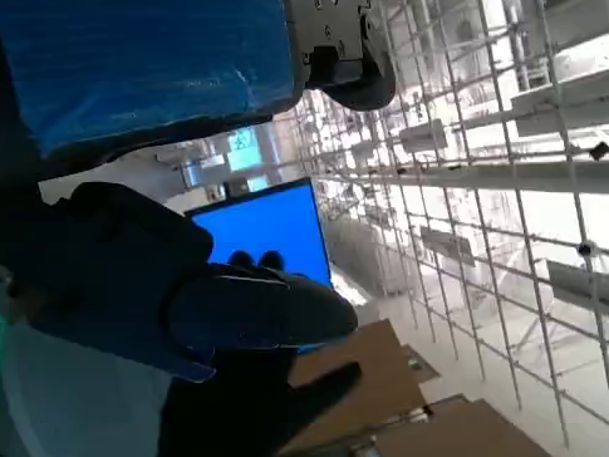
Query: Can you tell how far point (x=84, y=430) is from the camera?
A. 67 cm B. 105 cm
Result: B. 105 cm
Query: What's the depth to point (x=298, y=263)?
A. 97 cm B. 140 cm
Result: B. 140 cm
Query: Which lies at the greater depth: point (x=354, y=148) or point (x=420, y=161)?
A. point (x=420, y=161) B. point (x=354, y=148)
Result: B. point (x=354, y=148)
